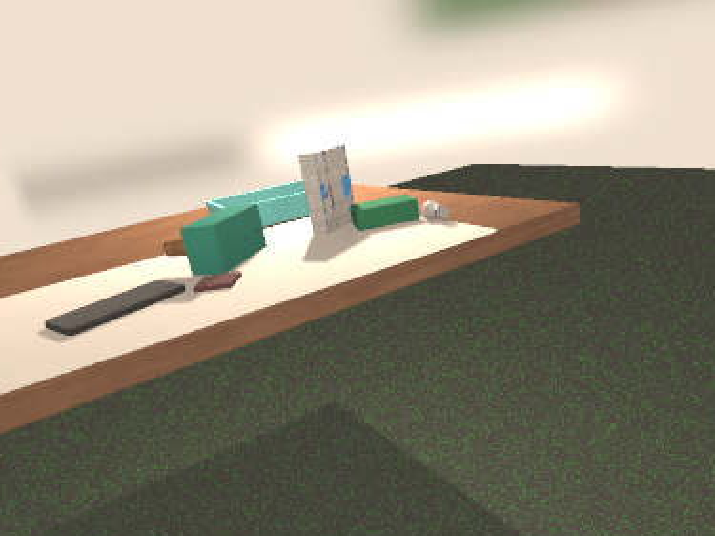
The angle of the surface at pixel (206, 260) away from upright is 0°.
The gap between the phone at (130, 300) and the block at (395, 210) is 28cm.
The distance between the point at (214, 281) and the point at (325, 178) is 26cm.
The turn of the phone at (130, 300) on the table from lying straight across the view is 48°.
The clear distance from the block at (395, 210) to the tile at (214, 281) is 21cm.
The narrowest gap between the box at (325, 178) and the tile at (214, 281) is 20cm.
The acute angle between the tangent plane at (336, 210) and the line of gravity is 0°.
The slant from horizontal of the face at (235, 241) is 90°.
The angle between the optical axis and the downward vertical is 74°.
